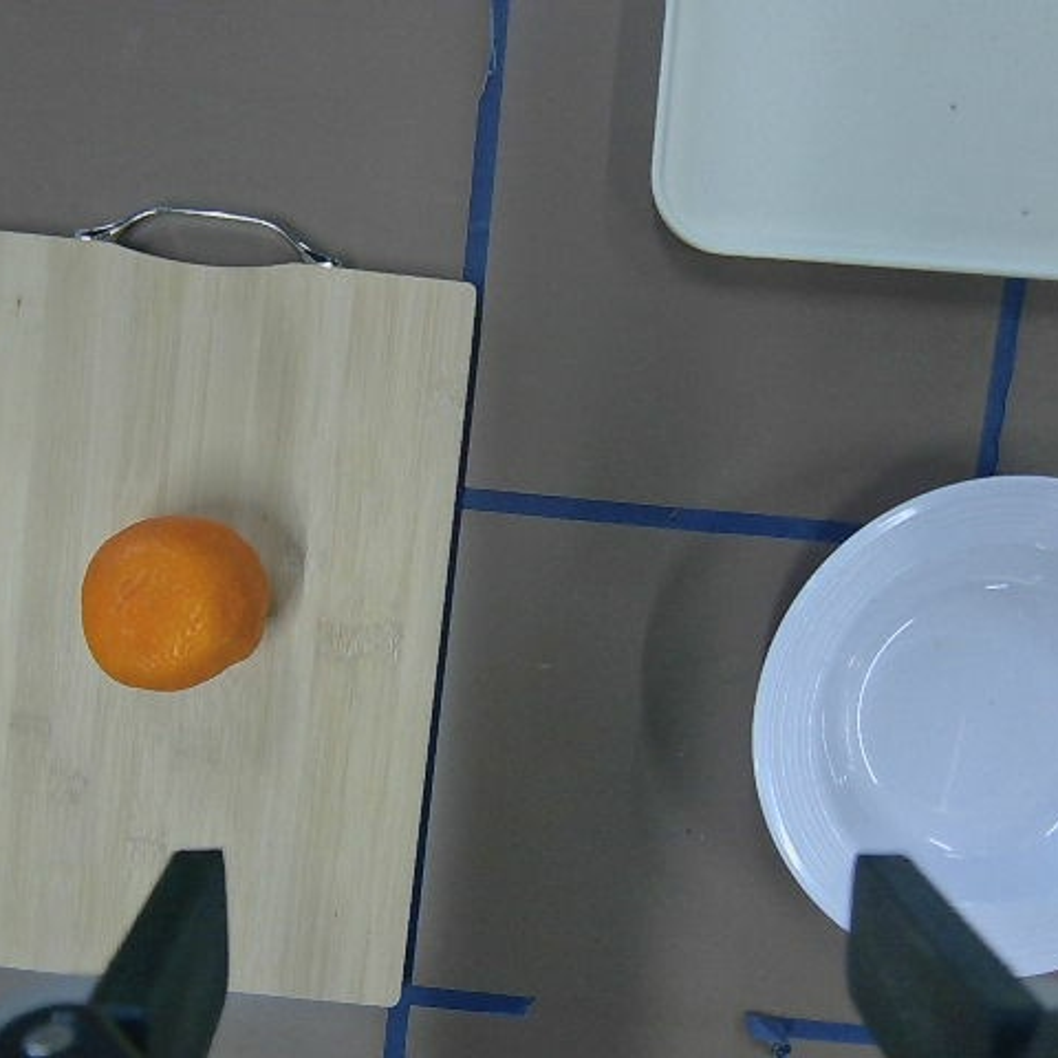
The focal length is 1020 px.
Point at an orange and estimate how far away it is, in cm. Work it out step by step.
Position in the image: (175, 602)
Endpoints: (82, 603), (272, 603)
Apparent size = 272 - 82 = 190 px
Real size ≈ 7.7 cm
Depth = focal length × real size / apparent size = 1020 × 7.7 / 190 = 41.3 cm
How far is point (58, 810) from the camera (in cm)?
47.4
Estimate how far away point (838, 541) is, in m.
0.47
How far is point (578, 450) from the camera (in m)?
0.47
